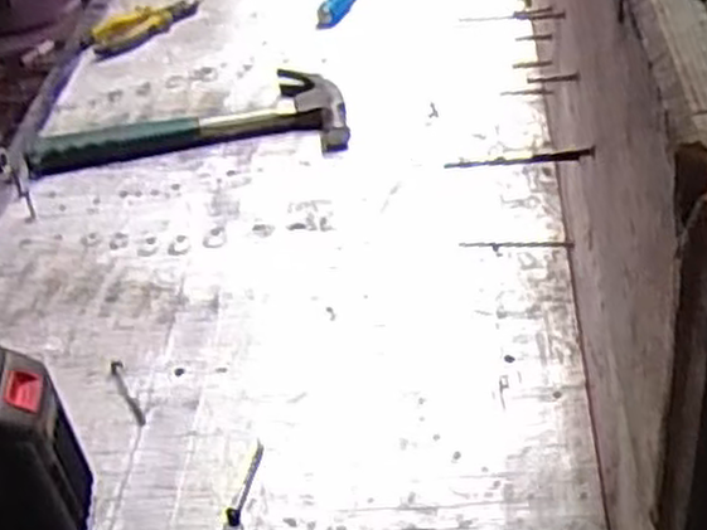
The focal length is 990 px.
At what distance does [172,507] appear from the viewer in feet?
2.365

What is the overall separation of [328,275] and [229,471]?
0.213 m

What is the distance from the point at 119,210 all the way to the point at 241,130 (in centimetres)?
15.7

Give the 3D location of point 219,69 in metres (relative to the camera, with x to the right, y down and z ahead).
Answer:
(-0.152, -0.224, 1.138)

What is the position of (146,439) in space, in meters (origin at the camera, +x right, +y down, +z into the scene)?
(-0.158, 0.134, 0.769)

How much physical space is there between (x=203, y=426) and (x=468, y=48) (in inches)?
19.68

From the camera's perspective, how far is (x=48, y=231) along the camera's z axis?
964 mm

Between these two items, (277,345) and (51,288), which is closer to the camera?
(277,345)

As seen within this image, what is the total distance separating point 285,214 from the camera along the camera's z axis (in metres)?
0.945

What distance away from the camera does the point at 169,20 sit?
122.6 centimetres

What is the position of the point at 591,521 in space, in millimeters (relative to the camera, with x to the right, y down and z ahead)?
(163, 176, 674)

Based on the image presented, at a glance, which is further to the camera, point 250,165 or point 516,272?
point 250,165

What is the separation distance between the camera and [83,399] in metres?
0.798

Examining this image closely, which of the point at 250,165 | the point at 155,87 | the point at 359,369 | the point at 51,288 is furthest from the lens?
the point at 155,87

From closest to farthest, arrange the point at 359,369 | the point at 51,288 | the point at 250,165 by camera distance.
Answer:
1. the point at 359,369
2. the point at 51,288
3. the point at 250,165

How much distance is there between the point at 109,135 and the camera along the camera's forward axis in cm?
104.6

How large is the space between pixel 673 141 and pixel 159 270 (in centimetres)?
63.0

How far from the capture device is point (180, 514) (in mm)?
715

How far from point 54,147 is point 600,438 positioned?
0.640 m

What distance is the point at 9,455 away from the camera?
600mm

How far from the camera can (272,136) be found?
1.030 m

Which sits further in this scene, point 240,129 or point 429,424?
point 240,129

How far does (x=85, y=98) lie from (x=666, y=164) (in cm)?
89.4
